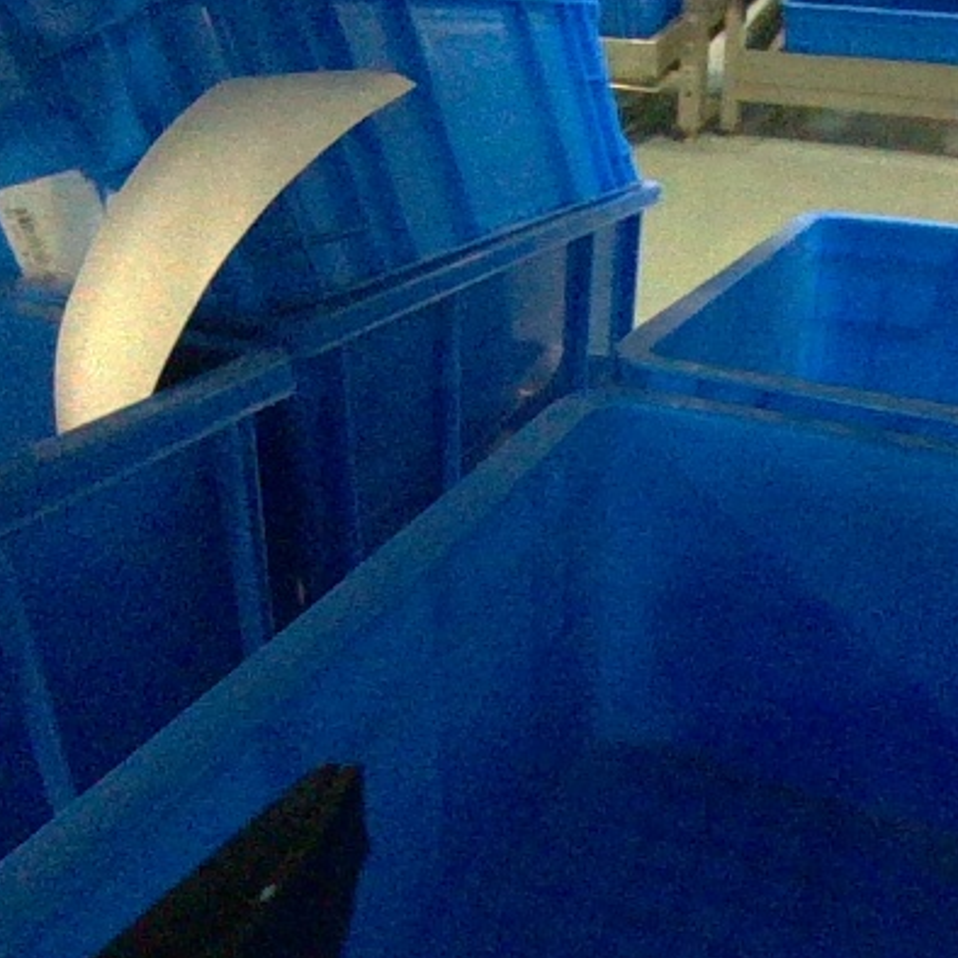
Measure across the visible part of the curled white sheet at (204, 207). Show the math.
True span ≈ 16.4 cm
Opposite edges: (54, 384), (320, 71)
Span in pixels = √((320 − 54)² + (384 − 71)²) = 411 px
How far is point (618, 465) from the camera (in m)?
0.37
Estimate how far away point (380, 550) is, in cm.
25.4
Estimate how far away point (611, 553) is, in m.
0.38
